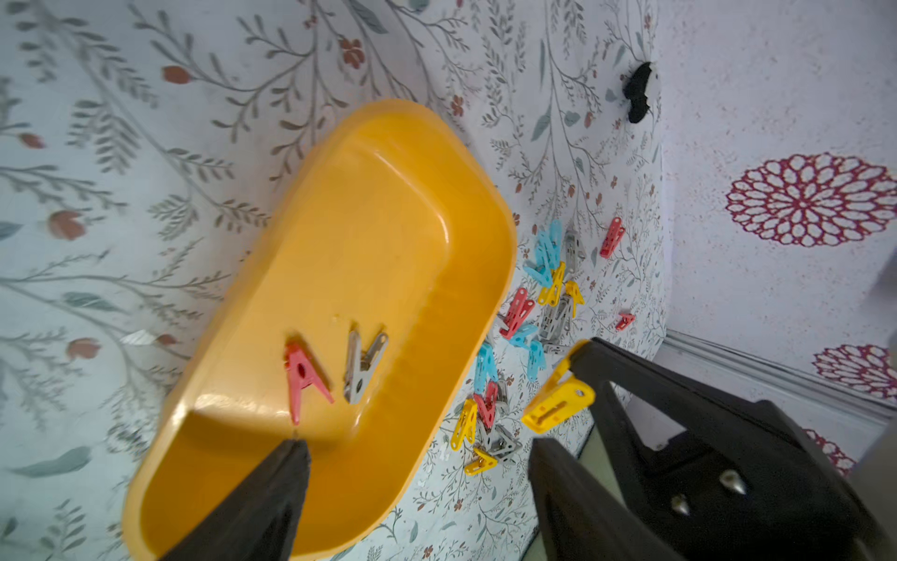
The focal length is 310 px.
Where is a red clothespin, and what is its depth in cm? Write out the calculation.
Position in the image: (615, 232)
Endpoints: (604, 257), (621, 220)
Span in pixels = √((621 - 604)² + (257 - 220)²) = 41 px
True span ≈ 5.8 cm
Distance from the camera = focal length · true span / span in pixels = 310 · 5.8 / 41 = 43.9 cm
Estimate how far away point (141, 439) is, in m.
0.174
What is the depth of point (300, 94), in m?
0.179
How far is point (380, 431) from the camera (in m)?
0.248
